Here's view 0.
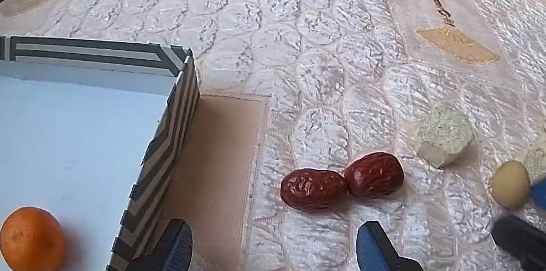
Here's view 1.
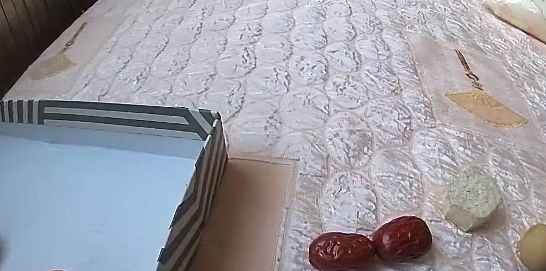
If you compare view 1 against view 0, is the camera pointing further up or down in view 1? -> up
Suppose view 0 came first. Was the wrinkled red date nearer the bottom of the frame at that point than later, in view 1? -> no
